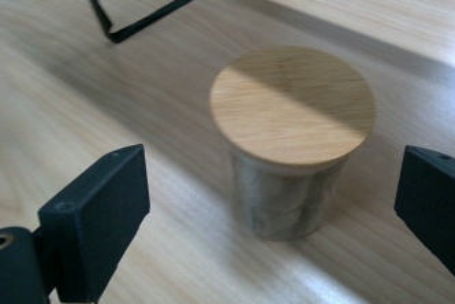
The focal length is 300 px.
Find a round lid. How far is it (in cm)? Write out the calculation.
Pixel: (293, 102)
Endpoints: (211, 106), (375, 106)
Apparent size = 375 - 211 = 164 px
Physical size ≈ 6.6 cm
Depth = focal length · physical size / apparent size = 300 · 6.6 / 164 = 12.1 cm
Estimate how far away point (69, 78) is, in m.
0.263
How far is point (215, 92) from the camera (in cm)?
12.5
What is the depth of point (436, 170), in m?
0.080
